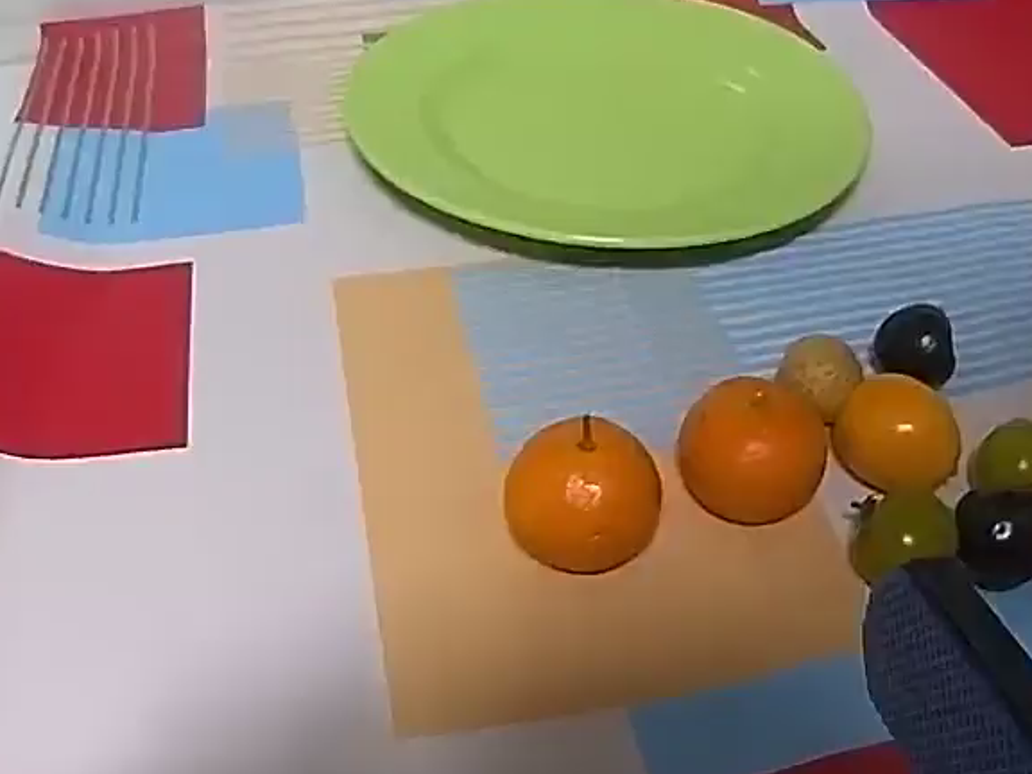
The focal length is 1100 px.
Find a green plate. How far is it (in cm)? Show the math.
Pixel: (536, 113)
Opposite edges: (343, 117), (866, 117)
Size in the image = 866 − 343 = 523 px
Real size ≈ 21.8 cm
Distance = focal length × real size ÷ size in the image = 1100 × 21.8 ÷ 523 = 45.9 cm
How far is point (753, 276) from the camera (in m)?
0.38
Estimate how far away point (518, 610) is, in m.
0.27
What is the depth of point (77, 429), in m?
0.33
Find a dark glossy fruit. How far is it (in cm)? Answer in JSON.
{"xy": [1006, 525], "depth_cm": 25.0}
